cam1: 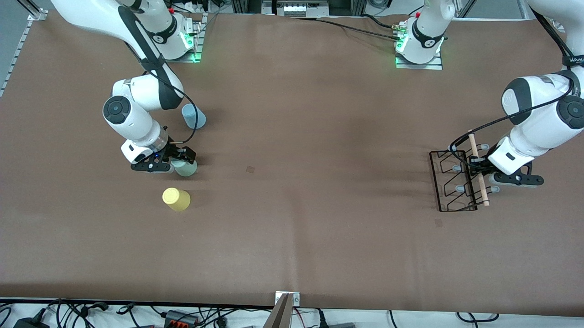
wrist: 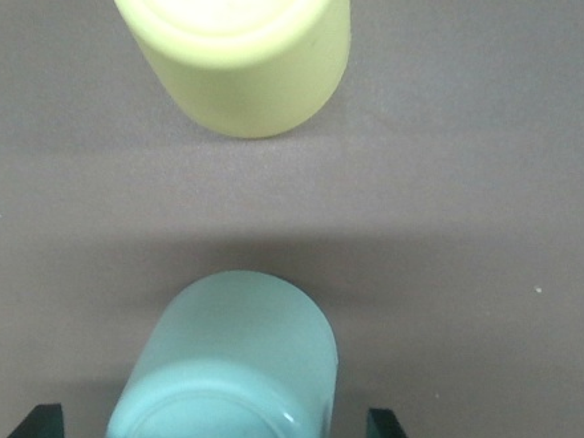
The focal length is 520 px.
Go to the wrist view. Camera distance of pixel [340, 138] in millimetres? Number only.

203

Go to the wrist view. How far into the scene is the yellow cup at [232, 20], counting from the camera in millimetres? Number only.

118

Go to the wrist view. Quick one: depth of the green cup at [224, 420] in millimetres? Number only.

119

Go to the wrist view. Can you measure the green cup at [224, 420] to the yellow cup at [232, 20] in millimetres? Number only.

93

